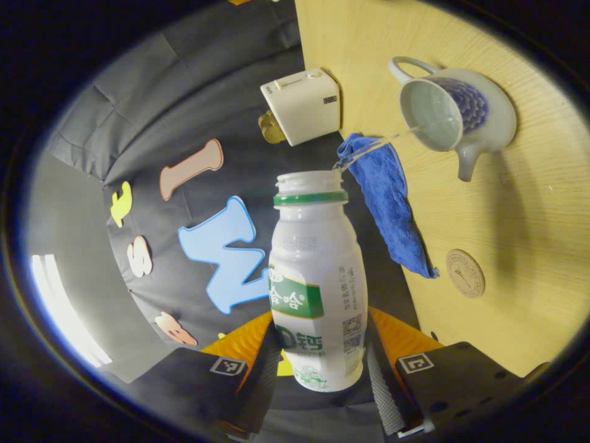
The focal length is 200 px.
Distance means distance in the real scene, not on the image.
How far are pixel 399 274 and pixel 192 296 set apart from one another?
30.26 inches

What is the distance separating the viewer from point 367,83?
10.53 inches

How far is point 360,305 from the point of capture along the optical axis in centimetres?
9.6

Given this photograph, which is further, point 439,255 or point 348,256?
point 439,255

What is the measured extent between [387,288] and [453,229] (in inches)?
14.93

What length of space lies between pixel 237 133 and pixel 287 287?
67.9cm

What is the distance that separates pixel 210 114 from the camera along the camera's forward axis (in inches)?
25.22

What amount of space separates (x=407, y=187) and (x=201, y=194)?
63.4 centimetres

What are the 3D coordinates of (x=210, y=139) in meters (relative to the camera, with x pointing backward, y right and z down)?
(-0.636, -0.327, -0.346)

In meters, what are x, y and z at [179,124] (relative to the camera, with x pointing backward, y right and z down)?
(-0.677, -0.543, -0.495)

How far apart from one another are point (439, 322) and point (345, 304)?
1.807ft

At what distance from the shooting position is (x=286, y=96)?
34.3 centimetres

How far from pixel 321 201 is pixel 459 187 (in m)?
0.233

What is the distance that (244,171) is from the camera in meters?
0.611

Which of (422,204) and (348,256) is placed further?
(422,204)

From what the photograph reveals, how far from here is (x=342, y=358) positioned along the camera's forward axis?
9.3 cm

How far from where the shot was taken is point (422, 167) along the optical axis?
26.1 centimetres

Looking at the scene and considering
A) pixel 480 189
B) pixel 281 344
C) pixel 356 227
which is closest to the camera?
pixel 281 344

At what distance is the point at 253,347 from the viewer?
84mm

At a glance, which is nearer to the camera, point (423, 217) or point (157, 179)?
point (423, 217)

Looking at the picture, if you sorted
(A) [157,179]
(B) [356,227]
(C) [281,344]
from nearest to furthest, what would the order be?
(C) [281,344]
(B) [356,227]
(A) [157,179]

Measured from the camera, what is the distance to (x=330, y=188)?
0.094m

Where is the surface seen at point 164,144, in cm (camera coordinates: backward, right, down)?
(-69.2, -61.4, -40.0)
